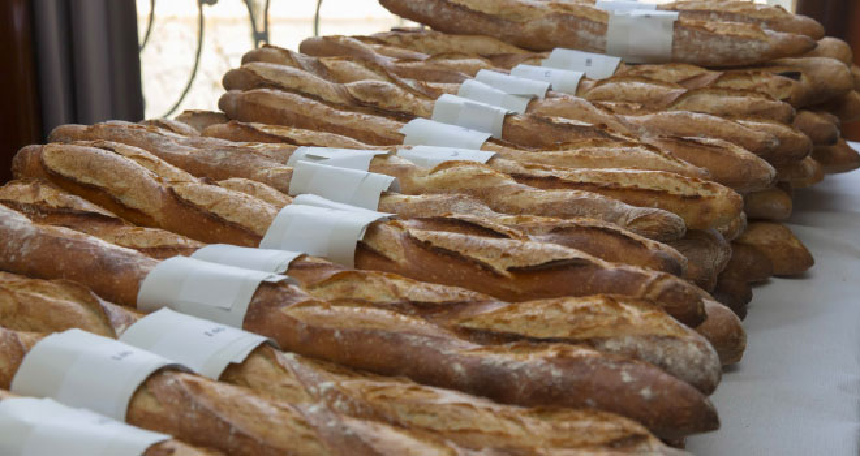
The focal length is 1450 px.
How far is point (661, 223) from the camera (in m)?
1.174
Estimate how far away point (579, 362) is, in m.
0.975
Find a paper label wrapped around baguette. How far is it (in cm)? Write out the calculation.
Pixel: (86, 371)
Edges: (18, 370), (179, 366)
Size in the image = sqrt((179 - 18)**2 + (370 - 366)**2) = 161 px
Actual size ~ 10.7 cm
Depth = focal length * actual size / size in the image = 1450 * 10.7 / 161 = 96.4 cm
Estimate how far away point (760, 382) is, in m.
1.229
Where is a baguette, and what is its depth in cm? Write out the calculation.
Pixel: (417, 291)
Edges: (0, 202), (704, 348)
Size in the image = sqrt((704 - 0)**2 + (348 - 202)**2) = 719 px
Actual size ~ 56.9 cm
Depth = focal length * actual size / size in the image = 1450 * 56.9 / 719 = 114.7 cm
